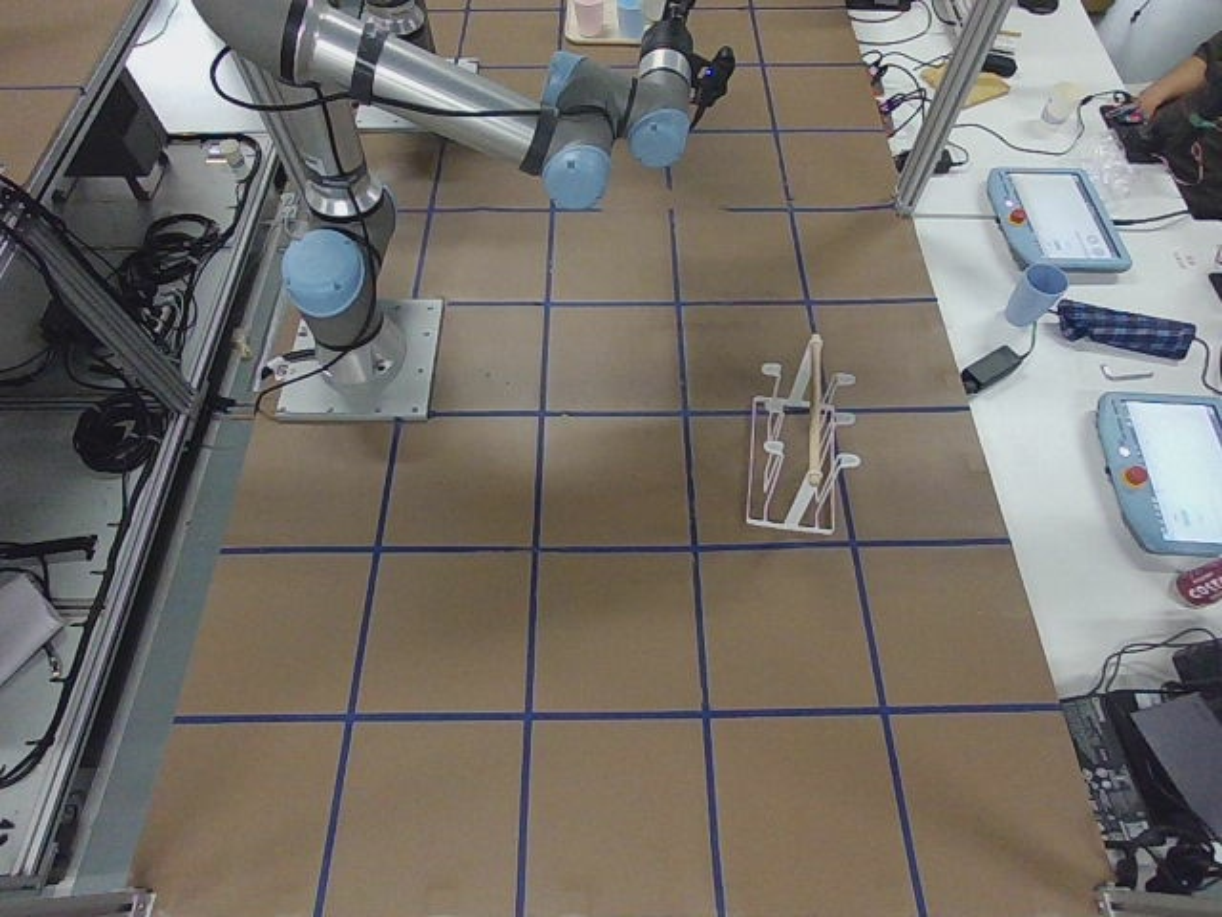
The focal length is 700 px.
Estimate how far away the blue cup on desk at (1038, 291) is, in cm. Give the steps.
Opposite edges: (1023, 321), (1053, 261)
Physical size ≈ 12.5 cm
Size in pixels = √((1053 − 1023)² + (321 − 261)²) = 67 px
Distance = focal length × physical size / size in pixels = 700 × 12.5 / 67 = 130.6 cm
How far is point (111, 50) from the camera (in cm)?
167.3
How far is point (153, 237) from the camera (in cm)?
228.5
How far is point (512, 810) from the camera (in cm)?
88.9
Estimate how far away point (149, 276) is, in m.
2.166
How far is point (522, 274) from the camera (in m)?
1.341
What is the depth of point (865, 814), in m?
0.884
